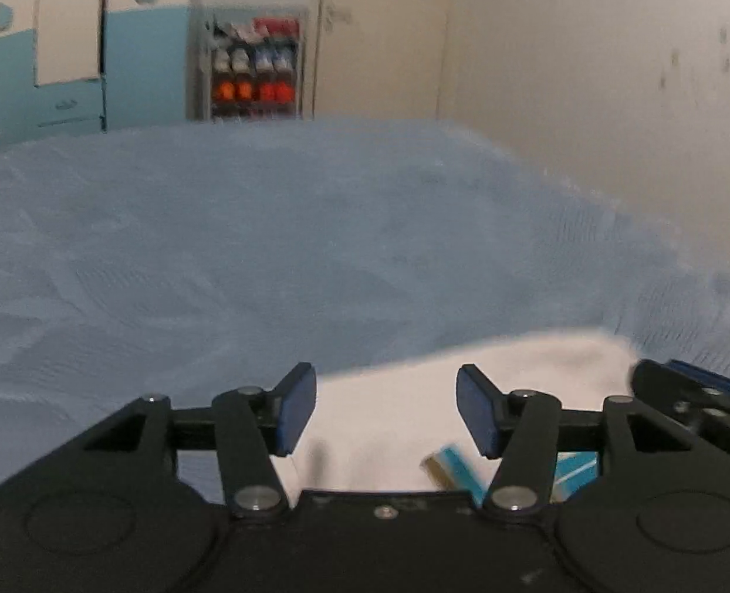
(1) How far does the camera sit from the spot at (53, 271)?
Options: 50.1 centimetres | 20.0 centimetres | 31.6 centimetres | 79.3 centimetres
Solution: 31.6 centimetres
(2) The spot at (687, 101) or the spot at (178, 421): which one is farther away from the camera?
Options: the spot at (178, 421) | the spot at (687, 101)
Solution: the spot at (687, 101)
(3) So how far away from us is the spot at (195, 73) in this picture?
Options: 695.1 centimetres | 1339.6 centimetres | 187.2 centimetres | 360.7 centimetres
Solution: 187.2 centimetres
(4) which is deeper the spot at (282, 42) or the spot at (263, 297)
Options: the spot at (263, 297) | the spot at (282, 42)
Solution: the spot at (282, 42)
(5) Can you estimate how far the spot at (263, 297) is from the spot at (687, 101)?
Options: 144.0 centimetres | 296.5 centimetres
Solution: 144.0 centimetres
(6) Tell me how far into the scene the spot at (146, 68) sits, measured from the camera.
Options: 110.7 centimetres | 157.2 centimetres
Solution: 157.2 centimetres
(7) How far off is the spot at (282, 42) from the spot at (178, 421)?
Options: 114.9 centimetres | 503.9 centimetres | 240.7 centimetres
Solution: 240.7 centimetres
